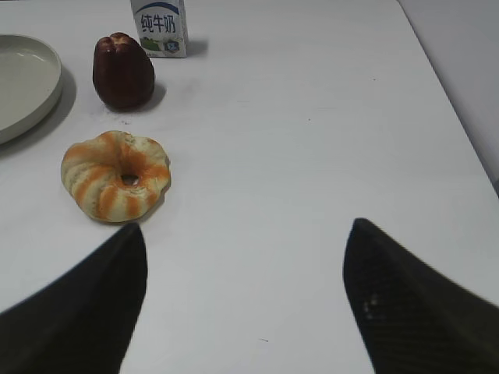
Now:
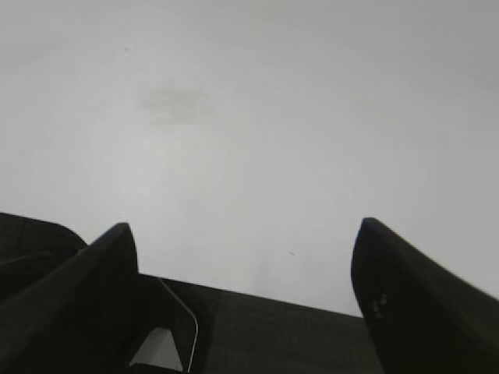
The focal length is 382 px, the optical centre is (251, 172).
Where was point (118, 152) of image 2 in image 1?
hidden
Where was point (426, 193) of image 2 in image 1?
hidden
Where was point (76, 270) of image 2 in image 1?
on the gripper
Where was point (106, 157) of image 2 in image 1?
hidden
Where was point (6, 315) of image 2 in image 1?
on the gripper
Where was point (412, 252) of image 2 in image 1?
on the gripper
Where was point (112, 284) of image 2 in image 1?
on the gripper
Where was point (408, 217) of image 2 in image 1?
hidden
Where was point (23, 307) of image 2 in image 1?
on the gripper
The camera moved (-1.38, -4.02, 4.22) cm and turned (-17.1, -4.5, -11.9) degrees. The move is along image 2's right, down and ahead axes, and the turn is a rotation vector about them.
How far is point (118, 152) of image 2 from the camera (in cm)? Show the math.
Match in image 1: hidden, so can't triangulate
Depth by eye ~ 36.5 cm
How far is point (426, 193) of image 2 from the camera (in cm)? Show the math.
Match in image 1: hidden, so can't triangulate
Depth by eye ~ 33.2 cm
